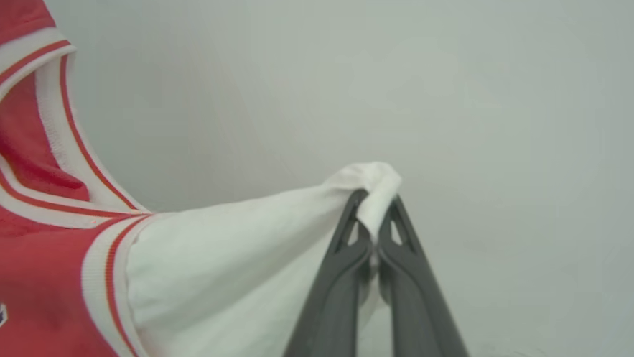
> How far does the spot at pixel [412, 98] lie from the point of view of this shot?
382 millimeters
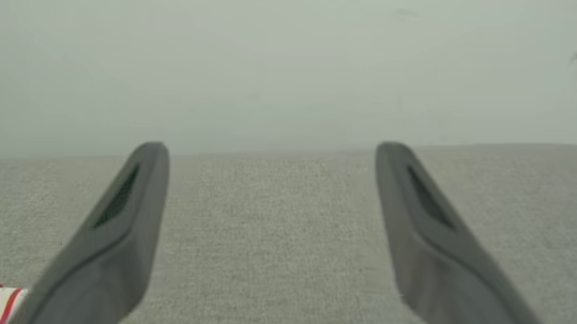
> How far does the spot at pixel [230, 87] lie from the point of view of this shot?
574 millimeters
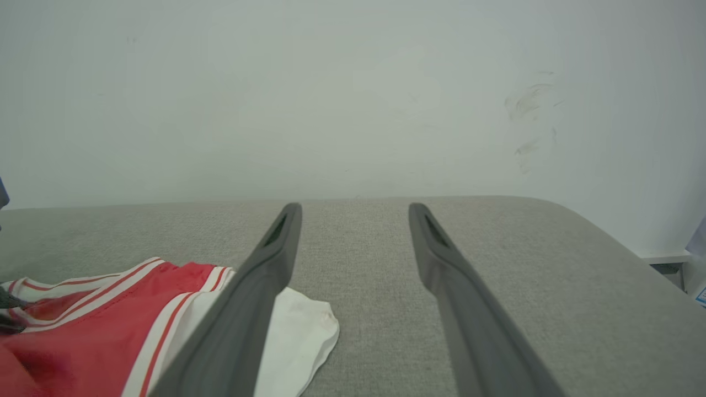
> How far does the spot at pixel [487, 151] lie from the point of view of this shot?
552 millimeters
